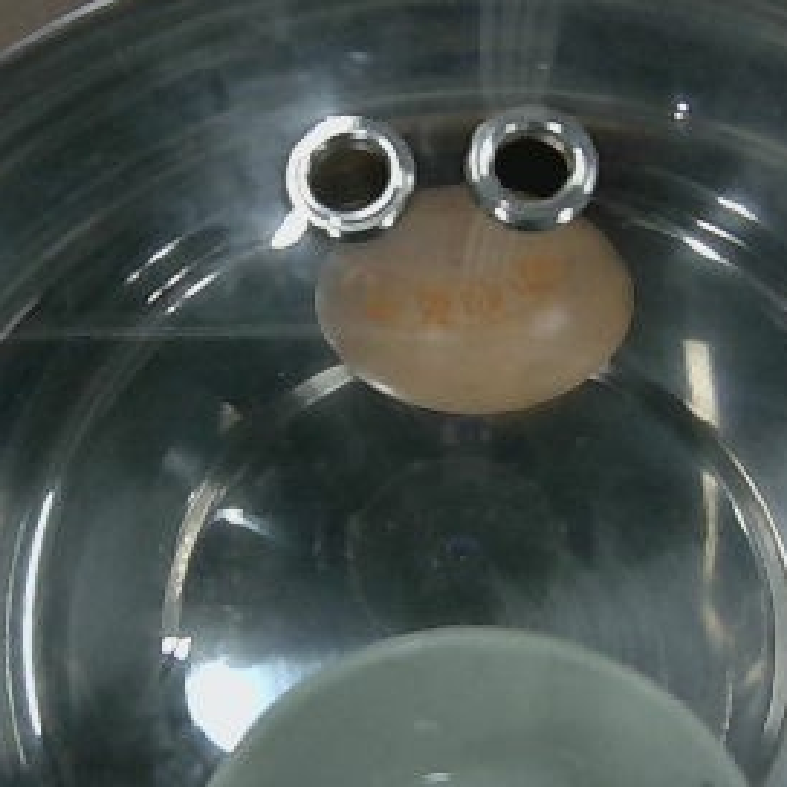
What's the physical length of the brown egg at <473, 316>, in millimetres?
58
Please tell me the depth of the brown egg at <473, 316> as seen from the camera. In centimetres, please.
24.6
